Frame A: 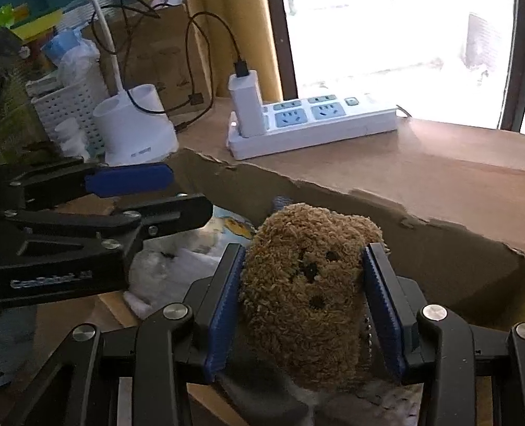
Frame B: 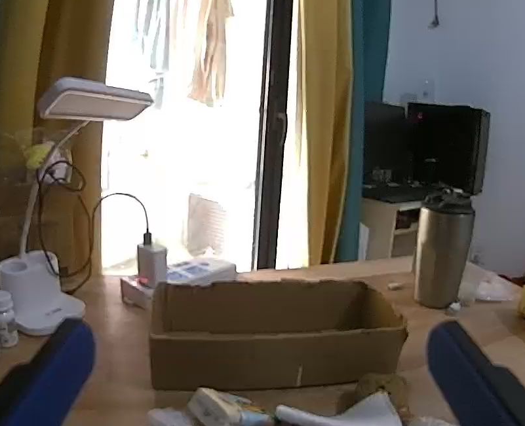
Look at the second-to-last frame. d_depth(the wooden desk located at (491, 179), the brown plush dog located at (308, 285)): 134 mm
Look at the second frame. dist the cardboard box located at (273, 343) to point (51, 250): 390 mm
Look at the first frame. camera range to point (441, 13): 1111 mm
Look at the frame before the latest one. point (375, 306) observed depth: 93 mm
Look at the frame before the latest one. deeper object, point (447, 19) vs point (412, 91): point (412, 91)
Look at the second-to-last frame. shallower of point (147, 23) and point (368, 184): point (368, 184)
